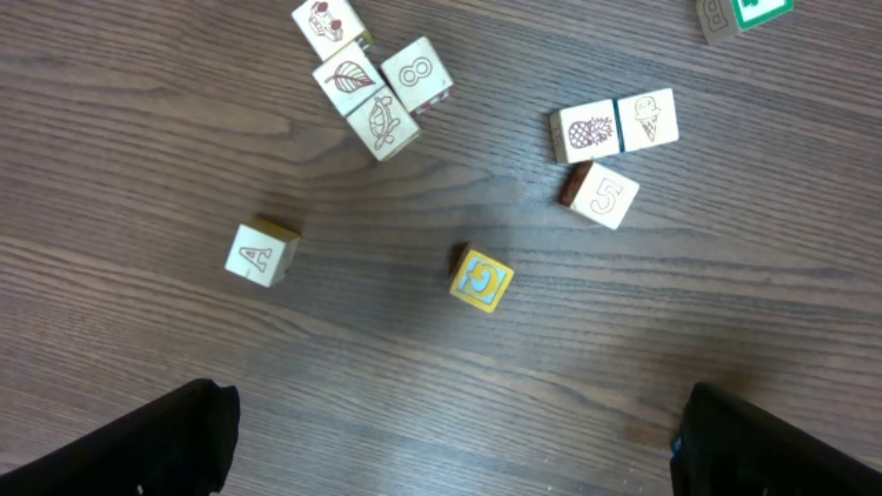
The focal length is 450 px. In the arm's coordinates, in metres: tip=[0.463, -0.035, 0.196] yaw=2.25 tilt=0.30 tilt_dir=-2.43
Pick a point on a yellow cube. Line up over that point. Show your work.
Yellow cube: at (483, 276)
Spot straight below the gripper: (444, 254)
Error right in the picture ≈ 0.023 m
Error up in the picture ≈ -0.008 m
Picture right, in the arm's axes = (cos(yaw), sin(yaw)) = (cos(2.25), sin(2.25)) = (-0.628, 0.778)
Picture up, in the arm's axes = (-sin(yaw), cos(yaw)) = (-0.778, -0.628)
Move = error right × picture right + error up × picture up = 0.023 × (-0.628, 0.778) + (-0.008) × (-0.778, -0.628) = (-0.008, 0.023) m
Target = tip + move = (0.463, -0.035) + (-0.008, 0.023) = (0.455, -0.012) m
Length of the move = √((-0.008)² + 0.023²) = 0.024 m
Already lined up (within 0.02 m)? 0.024 ≥ 0.02, so no
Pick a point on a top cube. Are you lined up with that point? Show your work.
Top cube: at (325, 29)
Spot straight below the gripper: (444, 254)
Error right in the picture ≈ -0.066 m
Error up in the picture ≈ 0.128 m
Picture right, in the arm's axes = (cos(yaw), sin(yaw)) = (cos(2.25), sin(2.25)) = (-0.628, 0.778)
Picture up, in the arm's axes = (-sin(yaw), cos(yaw)) = (-0.778, -0.628)
Move = error right × picture right + error up × picture up = -0.066 × (-0.628, 0.778) + 0.128 × (-0.778, -0.628) = (-0.058, -0.132) m
Target = tip + move = (0.463, -0.035) + (-0.058, -0.132) = (0.405, -0.167) m
Length of the move = √((-0.058)² + (-0.132)²) = 0.144 m
Lined up (within 0.02 m)? 0.144 ≥ 0.02, so no
